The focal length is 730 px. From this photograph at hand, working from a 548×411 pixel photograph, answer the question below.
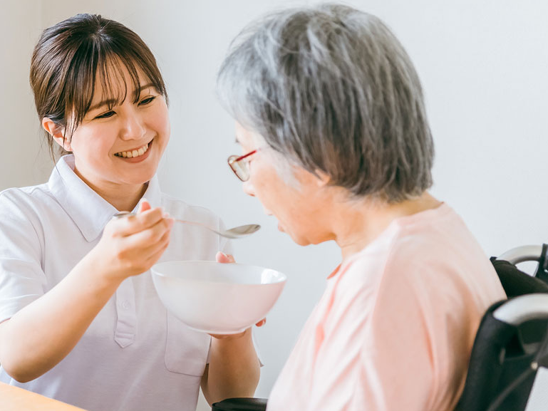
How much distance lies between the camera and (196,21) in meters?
2.45

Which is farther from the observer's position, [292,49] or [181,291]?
[181,291]

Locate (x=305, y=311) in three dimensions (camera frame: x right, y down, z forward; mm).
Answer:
(98, 334, 2294)

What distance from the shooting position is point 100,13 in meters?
2.67

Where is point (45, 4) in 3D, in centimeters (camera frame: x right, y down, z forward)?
(-90, -79, 283)

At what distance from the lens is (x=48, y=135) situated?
1.57m

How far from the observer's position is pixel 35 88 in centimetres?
151

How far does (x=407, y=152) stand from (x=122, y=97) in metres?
0.74

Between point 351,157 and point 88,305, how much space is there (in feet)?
1.81

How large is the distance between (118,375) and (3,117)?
1567mm

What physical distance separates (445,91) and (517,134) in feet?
0.73

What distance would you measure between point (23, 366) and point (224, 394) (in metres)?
0.48

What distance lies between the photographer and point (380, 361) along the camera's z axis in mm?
757

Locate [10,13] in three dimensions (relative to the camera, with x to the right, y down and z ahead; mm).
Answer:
(-997, -726, 2718)

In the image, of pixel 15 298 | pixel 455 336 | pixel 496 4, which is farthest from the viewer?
pixel 496 4

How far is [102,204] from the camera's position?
1.54 meters

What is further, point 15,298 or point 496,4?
point 496,4

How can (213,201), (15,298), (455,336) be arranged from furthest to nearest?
(213,201) > (15,298) > (455,336)

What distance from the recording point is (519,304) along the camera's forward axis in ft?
2.47

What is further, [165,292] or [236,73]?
[165,292]

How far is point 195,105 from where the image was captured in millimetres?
2481

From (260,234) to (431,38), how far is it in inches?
31.7

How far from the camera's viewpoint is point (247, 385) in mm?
1582
